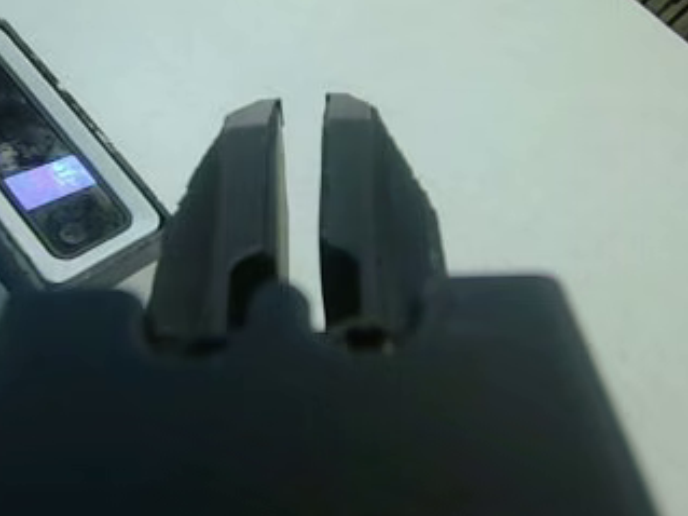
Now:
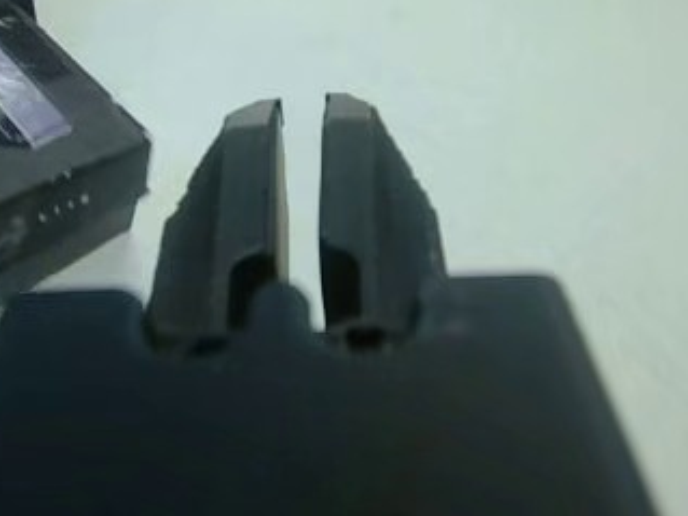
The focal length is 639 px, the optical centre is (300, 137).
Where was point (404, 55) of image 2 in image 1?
[409, 97]
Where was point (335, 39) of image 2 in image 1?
[346, 79]
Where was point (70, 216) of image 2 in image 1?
moved
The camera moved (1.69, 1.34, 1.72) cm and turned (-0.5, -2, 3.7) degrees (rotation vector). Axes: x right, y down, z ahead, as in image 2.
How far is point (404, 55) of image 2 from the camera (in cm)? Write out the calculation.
In image 1: (409, 97)
Lens distortion: small
With the camera's turn undone = (409, 97) rotated by (0.5, 2, -3.7) degrees = (429, 83)
Disparity in y = 83 - 55 = 28 px
Pixels from centre = 83 - 137 = -54 px
Depth = (focal length * move down - pixels from centre * move ahead) / disparity = (639 * 1.34 - (-54) * 1.72) / 28 = (856.26 - (-92.88)) / 28 = 949.14 / 28 = 33.9 cm
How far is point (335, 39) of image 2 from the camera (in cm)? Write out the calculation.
In image 1: (346, 79)
Lens distortion: small
With the camera's turn undone = (346, 79) rotated by (0.5, 2, -3.7) degrees = (364, 70)
Disparity in y = 70 - 39 = 31 px
Pixels from centre = 70 - 137 = -67 px
Depth = (focal length * move down - pixels from centre * move ahead) / disparity = (639 * 1.34 - (-67) * 1.72) / 31 = (856.26 - (-115.24)) / 31 = 971.5 / 31 = 31.3 cm
